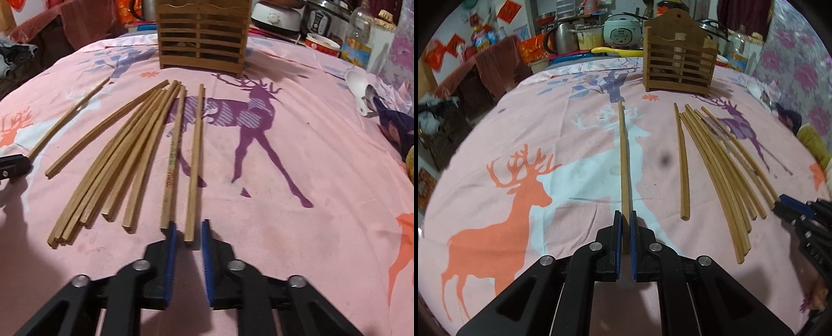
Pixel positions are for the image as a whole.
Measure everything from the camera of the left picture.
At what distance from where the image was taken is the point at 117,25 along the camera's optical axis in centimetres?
155.3

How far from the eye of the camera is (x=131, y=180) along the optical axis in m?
0.15

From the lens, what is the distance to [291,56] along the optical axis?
41.1 cm

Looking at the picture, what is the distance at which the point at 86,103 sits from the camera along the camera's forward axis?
0.22 metres

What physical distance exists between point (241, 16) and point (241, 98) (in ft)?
0.43

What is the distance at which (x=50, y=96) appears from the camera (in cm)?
24.6

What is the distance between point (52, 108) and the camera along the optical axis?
21.9cm

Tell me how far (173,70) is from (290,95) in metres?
0.18

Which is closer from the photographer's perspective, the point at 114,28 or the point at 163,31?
the point at 163,31

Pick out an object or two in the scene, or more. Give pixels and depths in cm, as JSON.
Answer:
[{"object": "loose chopsticks", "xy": [124, 160], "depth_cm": 16.1}, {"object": "wooden holder", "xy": [202, 34], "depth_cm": 26.1}]

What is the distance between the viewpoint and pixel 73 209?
121mm

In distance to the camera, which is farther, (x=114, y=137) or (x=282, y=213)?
(x=114, y=137)

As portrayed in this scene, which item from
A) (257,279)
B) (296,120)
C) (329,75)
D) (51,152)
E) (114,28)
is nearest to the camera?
(257,279)

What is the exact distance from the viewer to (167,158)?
16.6cm

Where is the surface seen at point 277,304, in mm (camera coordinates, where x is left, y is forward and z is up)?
(-28, 58, -50)

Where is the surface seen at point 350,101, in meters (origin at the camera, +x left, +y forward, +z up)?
(-0.267, 0.283, 0.123)

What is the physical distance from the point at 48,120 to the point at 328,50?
709 mm

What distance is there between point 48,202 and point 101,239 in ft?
0.21
